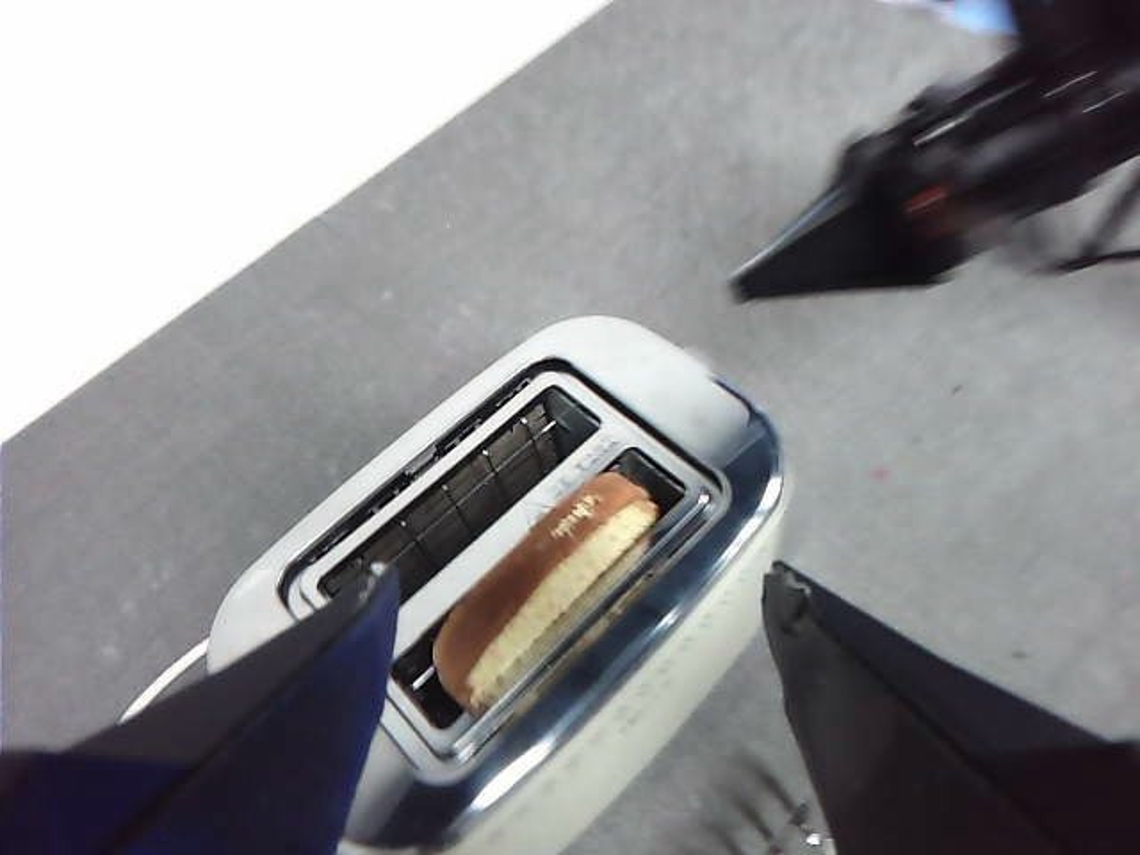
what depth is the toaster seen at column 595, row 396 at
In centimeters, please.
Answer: 38.3 cm.
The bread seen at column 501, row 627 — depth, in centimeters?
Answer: 27.6 cm.
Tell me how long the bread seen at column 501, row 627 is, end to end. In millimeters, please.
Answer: 104 mm.
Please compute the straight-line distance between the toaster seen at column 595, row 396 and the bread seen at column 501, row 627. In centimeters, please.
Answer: 14.0 cm.
